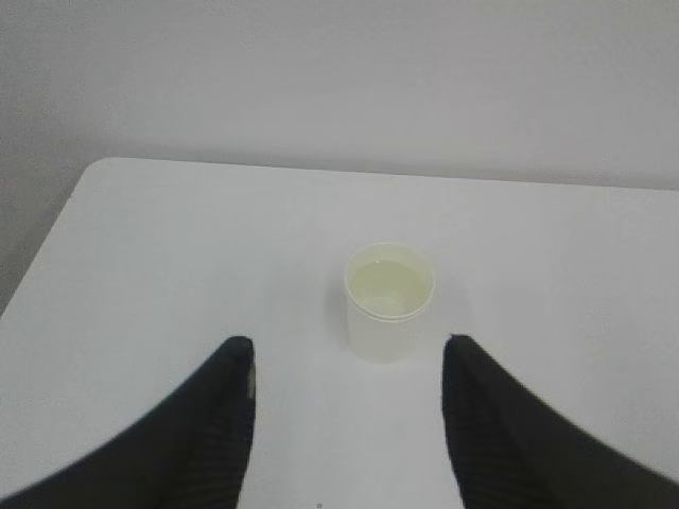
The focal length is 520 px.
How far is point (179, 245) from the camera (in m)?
0.537
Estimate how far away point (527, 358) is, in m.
0.466
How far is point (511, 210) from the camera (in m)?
0.600
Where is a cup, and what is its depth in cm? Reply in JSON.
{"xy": [389, 302], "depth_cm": 45.9}
